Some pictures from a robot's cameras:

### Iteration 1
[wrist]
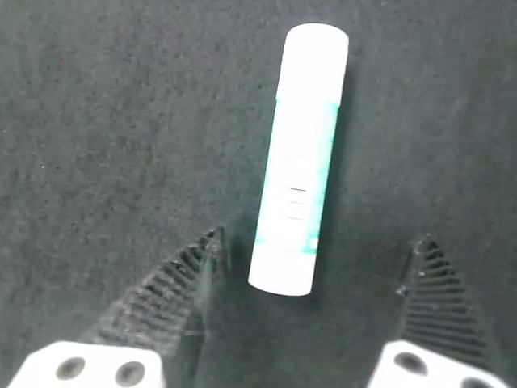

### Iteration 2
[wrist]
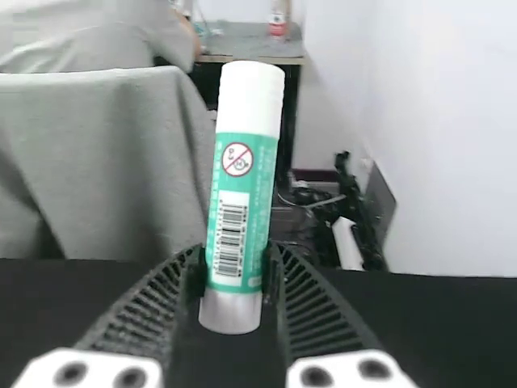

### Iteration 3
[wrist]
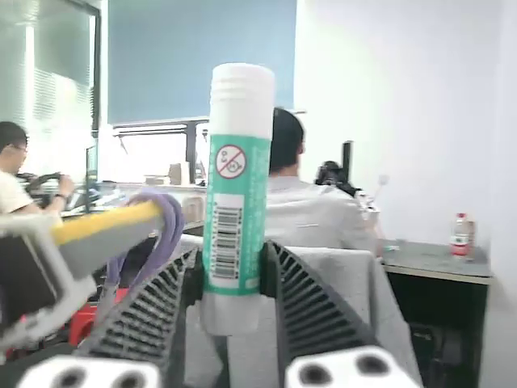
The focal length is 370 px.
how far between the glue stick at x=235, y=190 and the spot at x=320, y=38 234.7 cm
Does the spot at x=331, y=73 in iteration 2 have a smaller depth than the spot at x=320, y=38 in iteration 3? Yes
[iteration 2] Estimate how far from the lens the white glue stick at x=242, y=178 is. 12.6 cm
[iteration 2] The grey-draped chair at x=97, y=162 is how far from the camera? 56.9 cm
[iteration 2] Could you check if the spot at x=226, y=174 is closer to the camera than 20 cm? Yes
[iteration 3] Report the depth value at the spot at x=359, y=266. 71.8 cm
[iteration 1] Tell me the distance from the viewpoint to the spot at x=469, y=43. 15.1 cm
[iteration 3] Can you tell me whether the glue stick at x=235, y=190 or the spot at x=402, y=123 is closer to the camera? The glue stick at x=235, y=190
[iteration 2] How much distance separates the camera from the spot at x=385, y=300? 49.1 cm
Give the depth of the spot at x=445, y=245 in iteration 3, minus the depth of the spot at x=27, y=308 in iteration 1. 175.4 cm
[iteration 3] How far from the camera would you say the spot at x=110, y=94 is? 339.7 cm
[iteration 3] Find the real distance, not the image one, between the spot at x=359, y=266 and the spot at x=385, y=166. 146.0 cm
